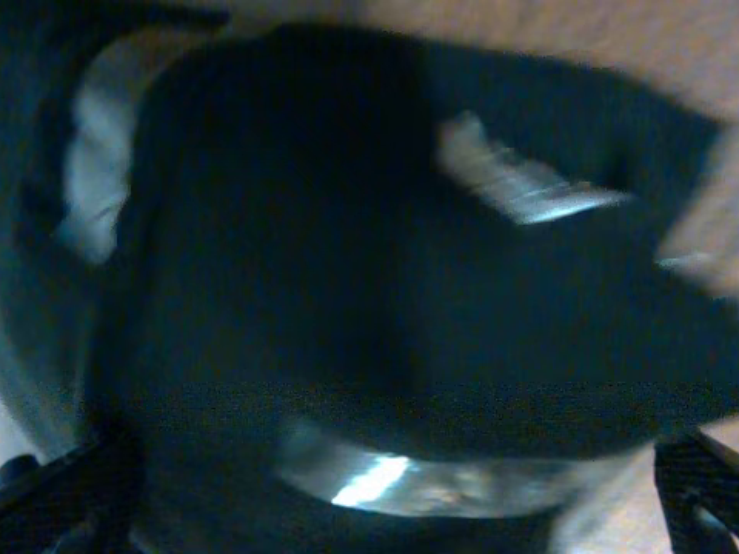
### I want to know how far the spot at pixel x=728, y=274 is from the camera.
8.5 centimetres

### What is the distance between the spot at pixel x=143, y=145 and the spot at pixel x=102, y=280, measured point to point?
2.4 centimetres

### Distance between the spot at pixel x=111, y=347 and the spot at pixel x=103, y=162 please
3.1 centimetres

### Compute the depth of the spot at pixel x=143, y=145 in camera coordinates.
7.8 centimetres

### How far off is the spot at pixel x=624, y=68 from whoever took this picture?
8.3 centimetres

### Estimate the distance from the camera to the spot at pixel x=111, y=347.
8.6 centimetres

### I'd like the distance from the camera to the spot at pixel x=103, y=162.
8.1 centimetres

